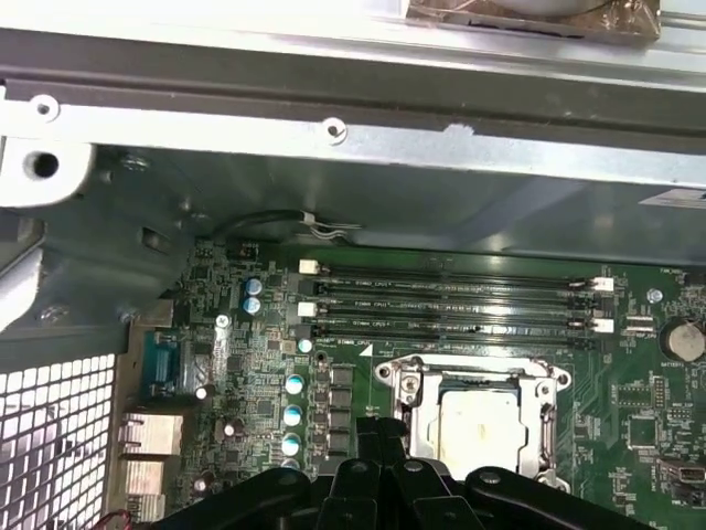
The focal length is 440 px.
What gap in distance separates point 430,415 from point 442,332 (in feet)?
0.14

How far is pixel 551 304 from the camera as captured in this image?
229 millimetres

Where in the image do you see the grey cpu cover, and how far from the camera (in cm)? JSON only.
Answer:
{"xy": [542, 425], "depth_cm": 21.9}

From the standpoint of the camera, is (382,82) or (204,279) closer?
(382,82)

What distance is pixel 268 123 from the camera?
0.08 meters

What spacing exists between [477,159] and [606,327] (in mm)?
177

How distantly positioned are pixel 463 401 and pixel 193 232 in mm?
149

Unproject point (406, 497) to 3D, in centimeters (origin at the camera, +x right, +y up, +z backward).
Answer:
(1.3, -5.2, -9.9)

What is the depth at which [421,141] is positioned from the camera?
0.08 meters

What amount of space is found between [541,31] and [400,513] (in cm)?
28.6

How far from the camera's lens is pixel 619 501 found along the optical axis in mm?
223

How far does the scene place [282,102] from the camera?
0.08 meters

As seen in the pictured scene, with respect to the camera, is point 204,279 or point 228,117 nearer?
point 228,117

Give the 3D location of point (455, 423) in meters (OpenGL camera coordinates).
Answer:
(0.051, -0.075, -0.214)

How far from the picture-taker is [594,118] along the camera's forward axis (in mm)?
80

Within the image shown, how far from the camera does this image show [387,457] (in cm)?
12.3

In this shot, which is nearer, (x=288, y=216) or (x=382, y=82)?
(x=382, y=82)

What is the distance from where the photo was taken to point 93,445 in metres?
0.17
